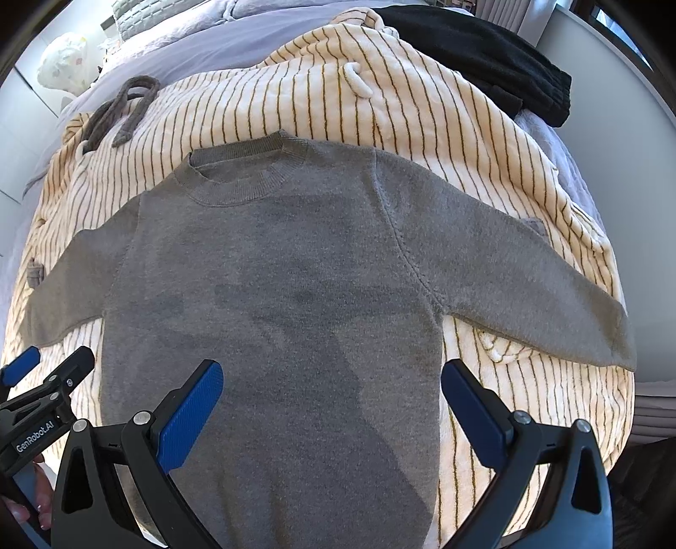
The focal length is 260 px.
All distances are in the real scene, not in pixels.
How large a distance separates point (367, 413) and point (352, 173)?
0.237 metres

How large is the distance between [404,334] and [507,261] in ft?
0.453

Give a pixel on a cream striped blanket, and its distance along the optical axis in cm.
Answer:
(422, 126), 25.4 cm

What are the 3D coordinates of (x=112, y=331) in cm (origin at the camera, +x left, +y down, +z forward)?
(28.2, 5.8, 23.9)

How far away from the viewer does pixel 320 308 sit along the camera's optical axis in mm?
231

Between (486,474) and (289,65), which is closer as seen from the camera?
(486,474)

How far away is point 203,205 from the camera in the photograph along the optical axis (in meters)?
0.264

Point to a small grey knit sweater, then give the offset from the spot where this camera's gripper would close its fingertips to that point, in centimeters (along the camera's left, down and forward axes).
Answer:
[275,287], offset (5.5, -3.5, 10.7)

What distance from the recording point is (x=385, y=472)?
0.181 m

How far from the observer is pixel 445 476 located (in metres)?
0.175

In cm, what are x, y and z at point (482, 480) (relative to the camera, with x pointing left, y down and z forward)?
(-14.3, 18.7, 16.7)

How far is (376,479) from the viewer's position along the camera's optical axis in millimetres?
179

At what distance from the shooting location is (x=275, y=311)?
231mm

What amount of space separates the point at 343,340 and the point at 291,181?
173 mm

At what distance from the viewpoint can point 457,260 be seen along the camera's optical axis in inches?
9.41

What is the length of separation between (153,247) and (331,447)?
0.290m

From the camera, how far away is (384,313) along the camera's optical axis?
0.749 ft

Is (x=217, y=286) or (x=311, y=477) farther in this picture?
(x=217, y=286)
